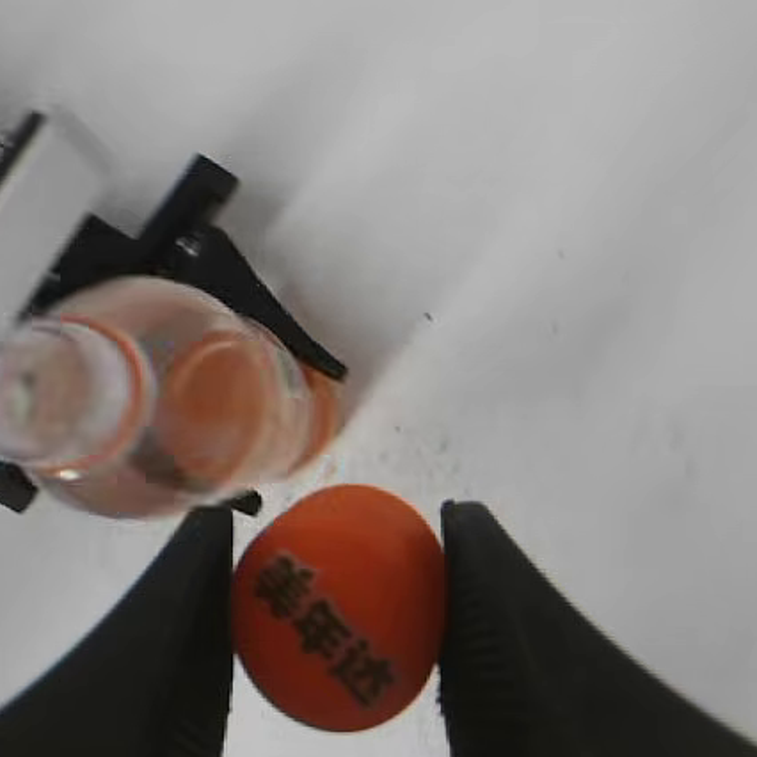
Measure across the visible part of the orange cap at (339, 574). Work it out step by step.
Physical span ≈ 3.1 cm
Opposite edges: (339, 487), (339, 731)
Apparent span = 731 - 487 = 244 px
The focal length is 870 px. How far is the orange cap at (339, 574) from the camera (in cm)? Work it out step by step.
Distance from the camera = focal length × physical span / apparent span = 870 × 3.1 / 244 = 11.1 cm
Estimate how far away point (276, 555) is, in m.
0.110
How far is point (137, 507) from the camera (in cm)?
18.7
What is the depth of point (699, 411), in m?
0.366
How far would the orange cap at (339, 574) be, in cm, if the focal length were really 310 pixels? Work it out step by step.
Distance from the camera = focal length × physical span / apparent span = 310 × 3.1 / 244 = 3.9 cm
